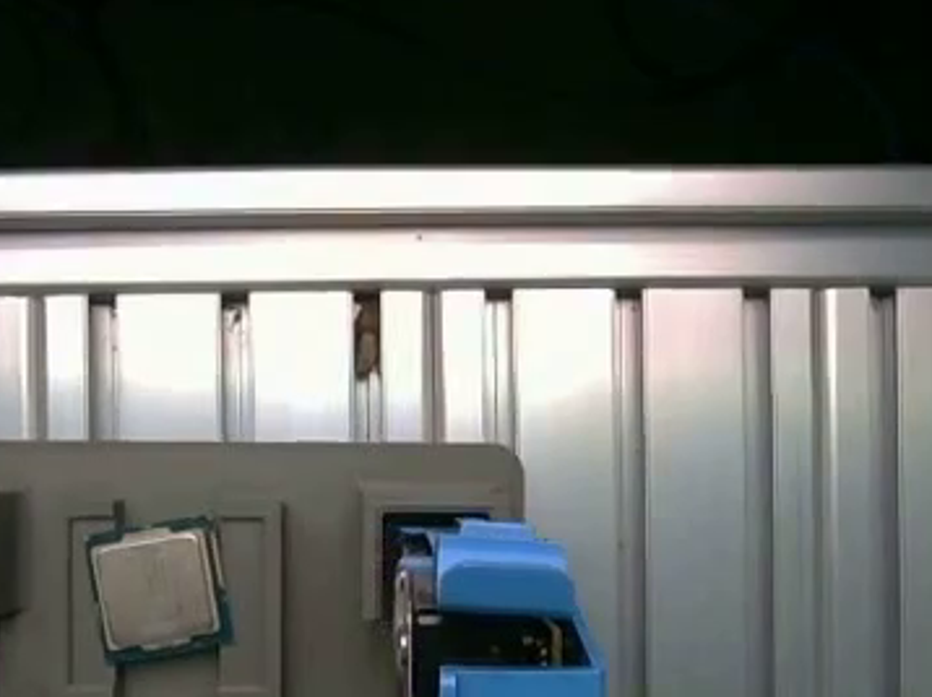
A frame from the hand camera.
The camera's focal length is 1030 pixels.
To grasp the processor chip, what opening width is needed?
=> 3.5cm wide.
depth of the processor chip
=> I'd estimate 29.1cm.
